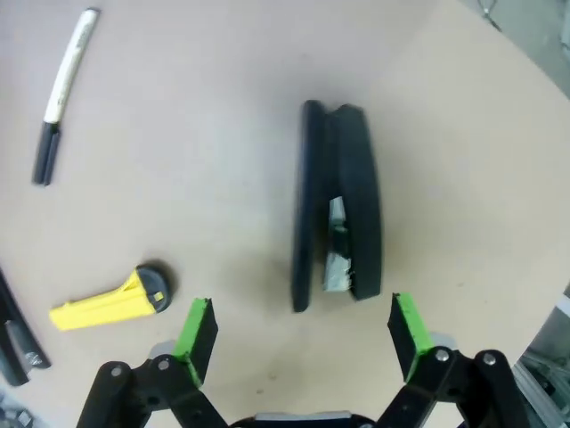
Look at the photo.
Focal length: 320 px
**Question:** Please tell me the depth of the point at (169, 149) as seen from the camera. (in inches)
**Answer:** ~7.7 in

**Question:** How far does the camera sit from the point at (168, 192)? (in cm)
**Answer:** ~20.3 cm

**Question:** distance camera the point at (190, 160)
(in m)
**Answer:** ~0.198 m

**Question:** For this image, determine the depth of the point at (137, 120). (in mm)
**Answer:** ~192 mm

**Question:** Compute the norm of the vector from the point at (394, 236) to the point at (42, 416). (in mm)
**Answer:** ~496 mm

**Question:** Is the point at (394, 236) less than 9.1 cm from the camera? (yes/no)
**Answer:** no

